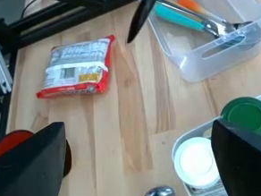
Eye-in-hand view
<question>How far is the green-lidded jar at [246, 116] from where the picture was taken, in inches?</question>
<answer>Maybe 10.5 in.</answer>
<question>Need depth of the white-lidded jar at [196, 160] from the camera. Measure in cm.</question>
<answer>26.6 cm.</answer>
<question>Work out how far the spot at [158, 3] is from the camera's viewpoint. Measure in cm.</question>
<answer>The camera is 49.3 cm from the spot at [158, 3].</answer>
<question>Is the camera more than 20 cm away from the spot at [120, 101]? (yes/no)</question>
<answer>yes</answer>
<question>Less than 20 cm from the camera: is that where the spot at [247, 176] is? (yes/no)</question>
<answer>yes</answer>
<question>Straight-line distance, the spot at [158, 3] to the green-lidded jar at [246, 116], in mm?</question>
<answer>Just about 293 mm.</answer>
